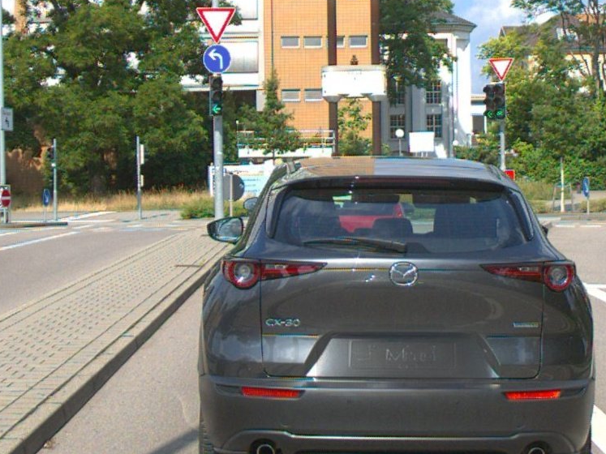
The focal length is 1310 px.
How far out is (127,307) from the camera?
12.7m

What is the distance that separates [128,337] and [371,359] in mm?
5531

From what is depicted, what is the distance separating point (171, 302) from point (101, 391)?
4.52 m

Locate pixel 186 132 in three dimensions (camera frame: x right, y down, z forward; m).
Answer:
(-6.00, -4.65, 67.43)

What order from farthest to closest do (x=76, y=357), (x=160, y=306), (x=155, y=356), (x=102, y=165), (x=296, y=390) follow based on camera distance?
1. (x=102, y=165)
2. (x=160, y=306)
3. (x=155, y=356)
4. (x=76, y=357)
5. (x=296, y=390)

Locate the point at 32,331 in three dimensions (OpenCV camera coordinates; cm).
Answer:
(-222, 82, 1092)

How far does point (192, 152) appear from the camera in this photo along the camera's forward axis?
73.5m

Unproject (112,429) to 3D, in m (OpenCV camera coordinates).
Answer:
(-1.10, 1.12, 7.70)

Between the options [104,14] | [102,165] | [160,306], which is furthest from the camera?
[102,165]

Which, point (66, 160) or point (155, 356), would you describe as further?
point (66, 160)

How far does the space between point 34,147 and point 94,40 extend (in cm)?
593

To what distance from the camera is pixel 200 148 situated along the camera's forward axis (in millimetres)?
73720

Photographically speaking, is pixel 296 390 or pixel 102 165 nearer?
pixel 296 390

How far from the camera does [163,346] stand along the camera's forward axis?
1091 cm

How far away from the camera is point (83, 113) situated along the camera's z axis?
65.3 metres

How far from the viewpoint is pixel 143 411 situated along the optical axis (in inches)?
319

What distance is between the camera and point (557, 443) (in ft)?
17.8

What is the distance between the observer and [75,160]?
65.9 meters

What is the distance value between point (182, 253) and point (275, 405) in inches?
592

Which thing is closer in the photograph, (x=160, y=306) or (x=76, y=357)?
(x=76, y=357)

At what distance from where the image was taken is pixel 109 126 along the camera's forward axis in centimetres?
6551

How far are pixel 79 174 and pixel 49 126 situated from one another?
12273 millimetres

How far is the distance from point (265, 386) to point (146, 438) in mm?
2223
